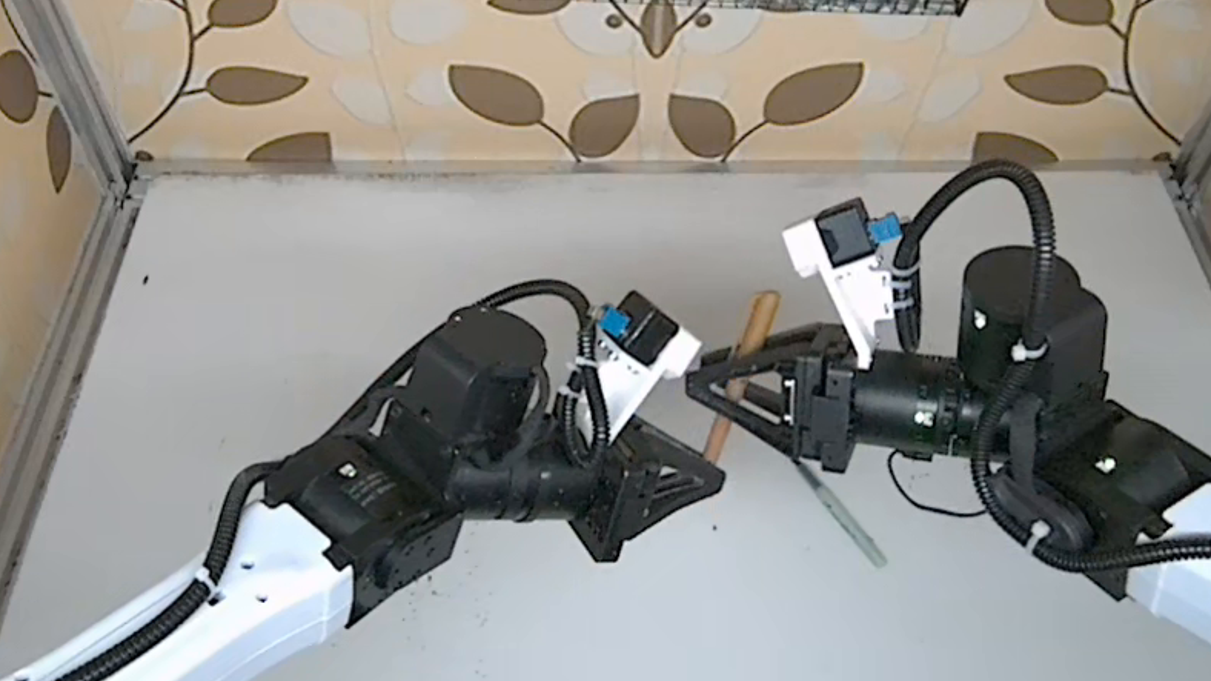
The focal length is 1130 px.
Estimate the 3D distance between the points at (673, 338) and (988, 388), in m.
0.17
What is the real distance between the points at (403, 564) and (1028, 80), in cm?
89.1
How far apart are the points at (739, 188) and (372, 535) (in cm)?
76.7
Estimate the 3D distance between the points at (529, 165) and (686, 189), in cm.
17.4
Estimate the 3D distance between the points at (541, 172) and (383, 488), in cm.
70.6
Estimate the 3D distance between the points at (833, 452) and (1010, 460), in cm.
9.2
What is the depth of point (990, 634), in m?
0.90
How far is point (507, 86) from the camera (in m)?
1.18
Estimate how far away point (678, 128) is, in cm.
122.8
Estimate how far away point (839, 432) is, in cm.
62.4
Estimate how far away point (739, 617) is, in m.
0.91
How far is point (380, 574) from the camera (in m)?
0.56
